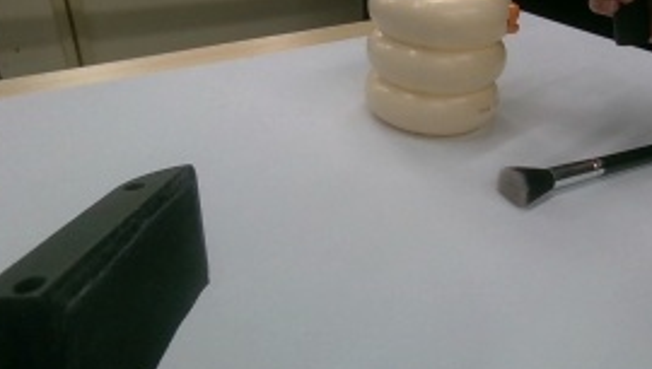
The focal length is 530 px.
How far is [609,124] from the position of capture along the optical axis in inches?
15.51

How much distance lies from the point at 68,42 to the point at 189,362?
57.01 inches

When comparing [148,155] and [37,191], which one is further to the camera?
[148,155]

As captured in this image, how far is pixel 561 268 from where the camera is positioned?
25.4 centimetres

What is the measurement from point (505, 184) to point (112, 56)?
1460 millimetres

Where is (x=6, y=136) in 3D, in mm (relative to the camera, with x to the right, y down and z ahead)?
(-201, -32, 361)

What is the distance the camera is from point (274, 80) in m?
0.45

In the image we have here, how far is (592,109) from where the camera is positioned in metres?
0.42

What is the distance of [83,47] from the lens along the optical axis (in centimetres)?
148.2

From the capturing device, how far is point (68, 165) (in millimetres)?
333

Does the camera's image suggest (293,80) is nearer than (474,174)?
No

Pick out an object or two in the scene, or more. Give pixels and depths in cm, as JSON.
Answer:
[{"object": "cup", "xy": [435, 61], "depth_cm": 33.6}]

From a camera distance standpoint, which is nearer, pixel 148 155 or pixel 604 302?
pixel 604 302

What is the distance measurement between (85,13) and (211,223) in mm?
1373

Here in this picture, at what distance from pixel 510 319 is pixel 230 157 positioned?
198 millimetres

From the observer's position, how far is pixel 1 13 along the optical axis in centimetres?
132.9

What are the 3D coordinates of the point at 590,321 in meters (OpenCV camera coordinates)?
(0.118, 0.062, 0.224)

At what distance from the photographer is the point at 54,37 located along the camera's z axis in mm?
1421
